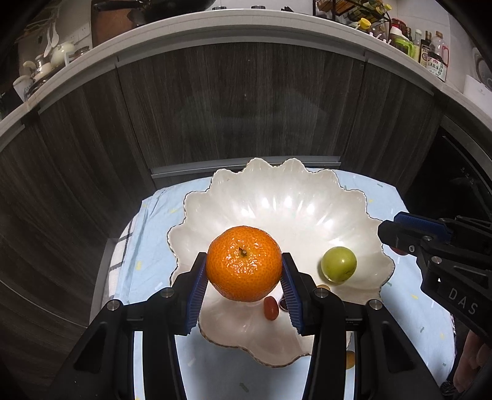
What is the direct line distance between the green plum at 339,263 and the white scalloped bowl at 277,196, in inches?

5.8 inches.

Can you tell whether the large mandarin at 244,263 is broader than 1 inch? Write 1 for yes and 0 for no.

1

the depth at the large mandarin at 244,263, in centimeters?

9.4 centimeters.

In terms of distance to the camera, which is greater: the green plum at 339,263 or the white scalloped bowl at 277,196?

The white scalloped bowl.

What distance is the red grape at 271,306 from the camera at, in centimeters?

19.6 centimeters.

